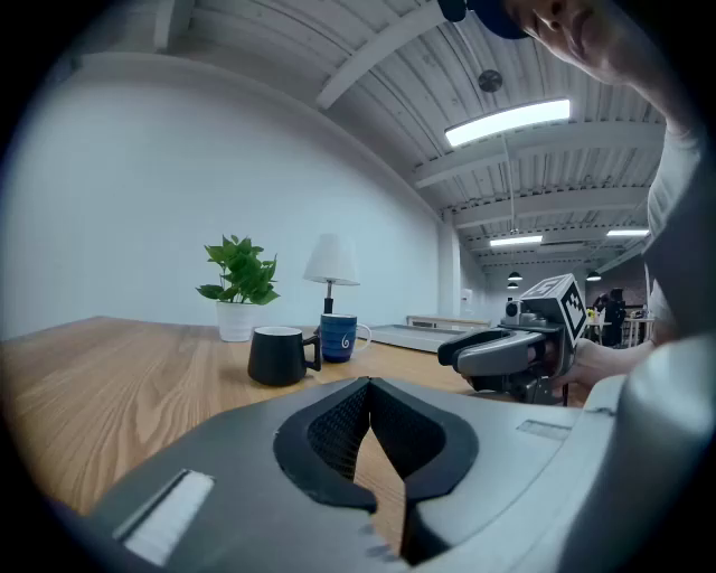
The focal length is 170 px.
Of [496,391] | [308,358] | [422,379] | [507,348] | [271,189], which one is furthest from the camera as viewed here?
[271,189]

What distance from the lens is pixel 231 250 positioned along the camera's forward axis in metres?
0.38

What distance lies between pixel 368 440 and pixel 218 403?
16.5 cm

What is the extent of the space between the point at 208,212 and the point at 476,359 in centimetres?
130.7

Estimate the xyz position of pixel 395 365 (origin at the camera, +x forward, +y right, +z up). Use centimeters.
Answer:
(32.1, 7.3, -16.2)

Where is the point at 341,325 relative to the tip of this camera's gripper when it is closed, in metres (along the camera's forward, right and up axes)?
(0.204, -0.042, -0.021)

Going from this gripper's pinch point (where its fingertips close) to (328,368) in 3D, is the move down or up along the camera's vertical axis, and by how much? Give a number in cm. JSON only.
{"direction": "down", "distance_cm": 9.8}

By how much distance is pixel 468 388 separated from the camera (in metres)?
0.20

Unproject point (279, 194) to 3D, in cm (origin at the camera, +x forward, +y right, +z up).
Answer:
(107.9, -58.7, 67.1)

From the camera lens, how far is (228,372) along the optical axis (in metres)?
0.21

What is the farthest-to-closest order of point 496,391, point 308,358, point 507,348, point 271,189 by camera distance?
point 271,189, point 308,358, point 496,391, point 507,348

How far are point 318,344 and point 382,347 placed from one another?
26.7 centimetres

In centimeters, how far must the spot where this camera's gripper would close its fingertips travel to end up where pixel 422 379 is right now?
19.9

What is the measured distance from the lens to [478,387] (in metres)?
0.18

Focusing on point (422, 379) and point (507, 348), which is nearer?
point (507, 348)

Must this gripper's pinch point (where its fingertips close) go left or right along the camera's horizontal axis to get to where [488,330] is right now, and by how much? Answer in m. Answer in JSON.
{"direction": "right", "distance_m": 0.167}

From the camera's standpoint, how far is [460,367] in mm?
143

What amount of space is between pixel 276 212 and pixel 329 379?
3.926ft

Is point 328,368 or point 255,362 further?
point 328,368

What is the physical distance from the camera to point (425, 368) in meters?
0.30

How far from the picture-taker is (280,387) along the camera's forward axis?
203mm

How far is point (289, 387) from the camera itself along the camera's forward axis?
0.20 metres

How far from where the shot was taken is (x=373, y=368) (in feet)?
0.98

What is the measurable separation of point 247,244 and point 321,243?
0.25 m

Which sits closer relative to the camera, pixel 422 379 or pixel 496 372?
pixel 496 372

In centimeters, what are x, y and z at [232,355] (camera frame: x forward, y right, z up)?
(27.6, -25.4, -13.9)

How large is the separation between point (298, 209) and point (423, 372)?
4.298 ft
